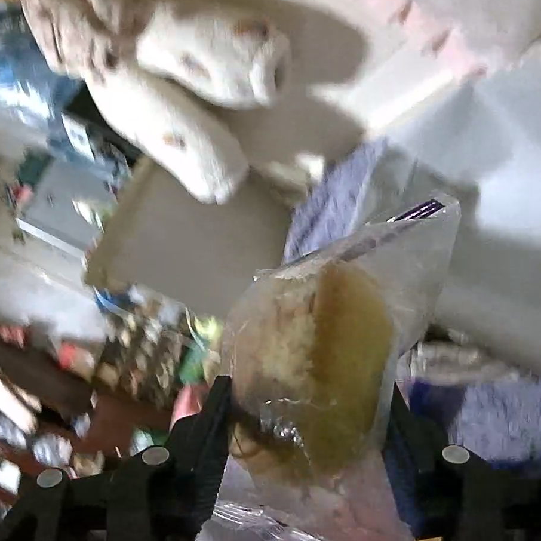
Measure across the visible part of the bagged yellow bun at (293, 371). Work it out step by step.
Physical size: about 4.7 cm
Opposite edges: (233, 376), (385, 365)
Apparent size = sqrt((385 - 233)^2 + (376 - 365)^2) = 152 px
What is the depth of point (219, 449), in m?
0.092
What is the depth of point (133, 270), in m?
0.739
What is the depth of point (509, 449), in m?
0.195
